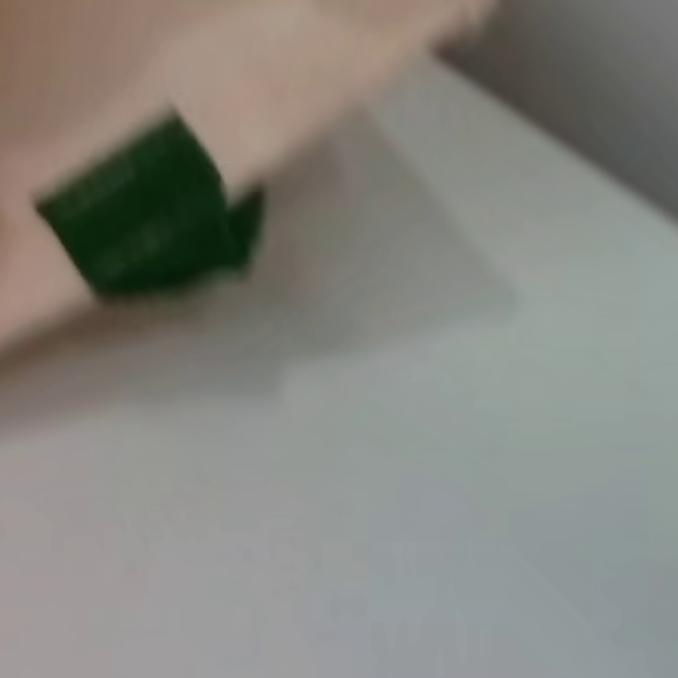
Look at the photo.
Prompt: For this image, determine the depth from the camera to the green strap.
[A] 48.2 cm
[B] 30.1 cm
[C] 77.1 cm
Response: [B] 30.1 cm

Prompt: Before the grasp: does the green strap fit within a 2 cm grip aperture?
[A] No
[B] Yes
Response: [A] No

